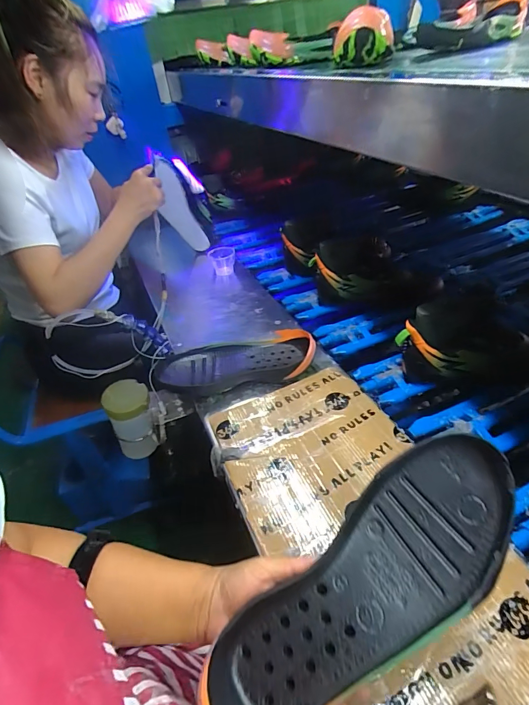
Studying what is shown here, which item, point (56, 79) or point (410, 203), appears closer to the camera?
point (56, 79)

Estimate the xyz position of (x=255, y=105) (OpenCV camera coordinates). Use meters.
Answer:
(-0.016, -0.455, 0.710)

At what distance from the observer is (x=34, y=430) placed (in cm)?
91.9

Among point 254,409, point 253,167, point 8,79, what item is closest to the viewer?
point 254,409

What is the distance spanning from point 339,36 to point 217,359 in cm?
52.2

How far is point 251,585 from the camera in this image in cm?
32.3

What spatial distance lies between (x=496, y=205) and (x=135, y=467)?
130.6cm

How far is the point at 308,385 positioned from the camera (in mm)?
605

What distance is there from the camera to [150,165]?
80.1 centimetres

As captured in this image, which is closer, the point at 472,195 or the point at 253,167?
the point at 472,195

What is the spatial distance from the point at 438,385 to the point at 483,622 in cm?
35.3

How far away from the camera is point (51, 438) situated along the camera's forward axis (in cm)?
93.6

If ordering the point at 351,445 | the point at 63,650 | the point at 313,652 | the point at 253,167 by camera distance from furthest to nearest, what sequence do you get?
the point at 253,167 → the point at 351,445 → the point at 313,652 → the point at 63,650

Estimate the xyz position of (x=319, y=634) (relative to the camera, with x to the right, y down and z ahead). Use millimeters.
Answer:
(41, 214, 292)

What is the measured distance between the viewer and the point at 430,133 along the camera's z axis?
1.280 feet

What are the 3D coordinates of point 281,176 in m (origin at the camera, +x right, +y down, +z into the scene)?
(0.071, -0.719, 1.575)

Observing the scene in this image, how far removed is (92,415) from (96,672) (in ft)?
2.703

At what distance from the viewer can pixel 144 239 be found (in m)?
1.092

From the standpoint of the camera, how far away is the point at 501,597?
0.363 meters

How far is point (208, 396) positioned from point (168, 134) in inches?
40.10

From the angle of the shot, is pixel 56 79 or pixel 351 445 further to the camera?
pixel 56 79

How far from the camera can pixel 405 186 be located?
1273 millimetres

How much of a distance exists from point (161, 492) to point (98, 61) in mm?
1068
